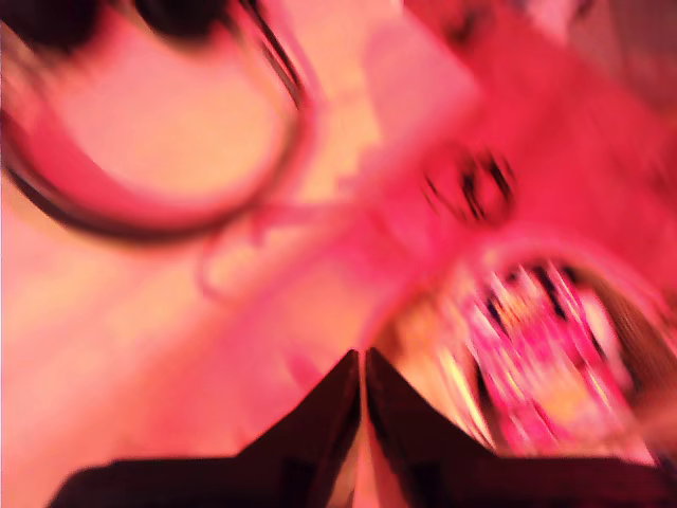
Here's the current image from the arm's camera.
Query: Camera distance of the point at x=28, y=354 in metres? Reply in plain English.
Result: In this image, the depth of the point at x=28, y=354 is roughly 0.331 metres.
Query: Depth ordering question: the point at x=524, y=156 in front of the point at x=515, y=411 relative to the camera?
Result: no
Query: Compared with the point at x=75, y=420, is the point at x=483, y=415 farther from the camera?
Result: no
Query: In this photo, does the point at x=482, y=373 lie less than 0.2 metres from the point the shot was taken from?
Result: no
Query: the depth at the point at x=452, y=405 in metres? Reply in plain English.
Result: The camera is separated from the point at x=452, y=405 by 0.290 metres.
Query: For the log: distance between the point at x=515, y=411 and the point at x=482, y=373 in metres? Reply in plain English.
Result: The distance separating the point at x=515, y=411 and the point at x=482, y=373 is roughly 0.029 metres.
Query: What is the Euclidean distance between the point at x=524, y=156 and the point at x=28, y=354 in metres? Reply in plain English.
Result: A string stretched from the point at x=524, y=156 to the point at x=28, y=354 would measure 0.461 metres.
